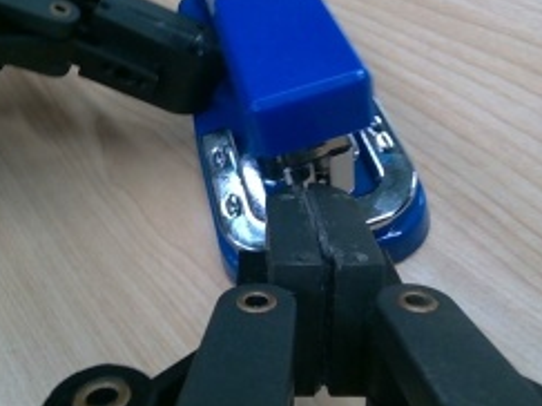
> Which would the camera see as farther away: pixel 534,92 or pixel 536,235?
Pixel 534,92.
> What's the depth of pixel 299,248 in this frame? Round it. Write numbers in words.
Eight centimetres.
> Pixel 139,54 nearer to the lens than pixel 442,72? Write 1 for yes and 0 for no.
1
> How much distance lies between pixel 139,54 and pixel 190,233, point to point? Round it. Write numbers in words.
Five centimetres.
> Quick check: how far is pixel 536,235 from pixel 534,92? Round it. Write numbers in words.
Five centimetres.
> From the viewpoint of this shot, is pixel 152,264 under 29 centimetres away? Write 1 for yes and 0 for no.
1
